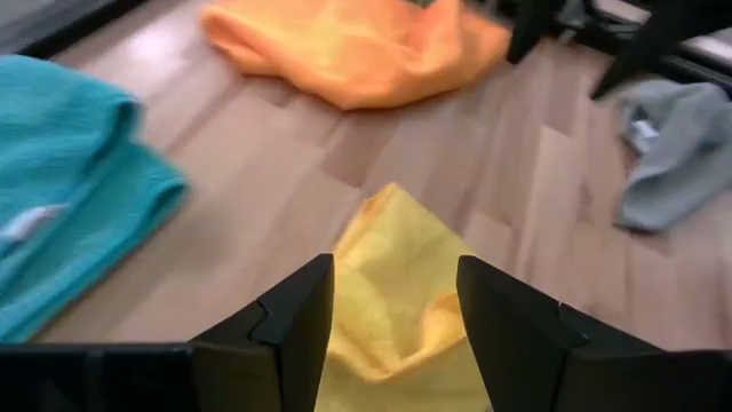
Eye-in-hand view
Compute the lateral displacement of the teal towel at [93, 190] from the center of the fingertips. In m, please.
left 0.172m

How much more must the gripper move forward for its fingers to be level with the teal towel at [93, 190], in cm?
10.8cm

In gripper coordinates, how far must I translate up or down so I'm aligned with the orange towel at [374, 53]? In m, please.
up 0.074m

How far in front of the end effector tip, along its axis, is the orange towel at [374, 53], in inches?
10.8in

